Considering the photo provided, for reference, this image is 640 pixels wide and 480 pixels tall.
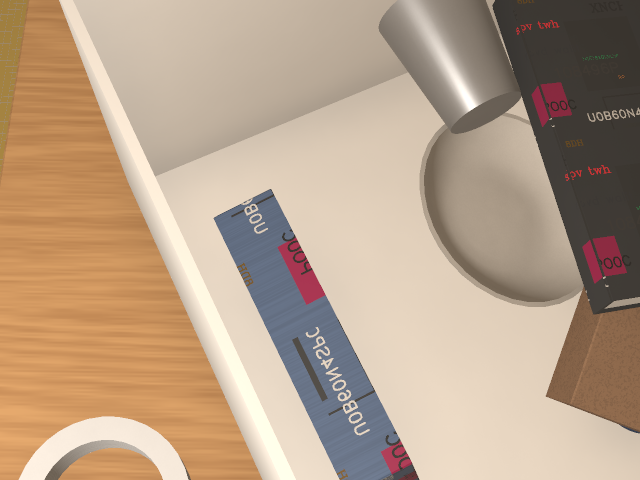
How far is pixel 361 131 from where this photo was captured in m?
0.696

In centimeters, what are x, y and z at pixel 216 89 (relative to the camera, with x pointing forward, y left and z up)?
(62.0, 6.6, 9.6)

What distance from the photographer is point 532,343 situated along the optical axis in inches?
24.98

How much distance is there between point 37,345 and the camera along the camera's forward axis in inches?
24.95

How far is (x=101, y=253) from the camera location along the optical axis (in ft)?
2.165

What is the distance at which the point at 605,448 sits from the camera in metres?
0.608

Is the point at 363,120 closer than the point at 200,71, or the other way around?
the point at 200,71

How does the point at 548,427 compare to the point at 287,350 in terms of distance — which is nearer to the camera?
the point at 287,350

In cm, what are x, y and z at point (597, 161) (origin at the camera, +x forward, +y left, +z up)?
(52.6, -15.0, 4.2)

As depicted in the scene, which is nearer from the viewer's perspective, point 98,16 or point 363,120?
point 98,16

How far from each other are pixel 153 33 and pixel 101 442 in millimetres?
247

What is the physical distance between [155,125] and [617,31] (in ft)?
0.947

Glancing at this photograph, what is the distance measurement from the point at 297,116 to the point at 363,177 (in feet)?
0.220

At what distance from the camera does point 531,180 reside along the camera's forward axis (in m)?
0.621

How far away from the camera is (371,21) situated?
634 millimetres

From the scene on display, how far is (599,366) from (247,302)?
230 mm

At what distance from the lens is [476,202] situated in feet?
1.965
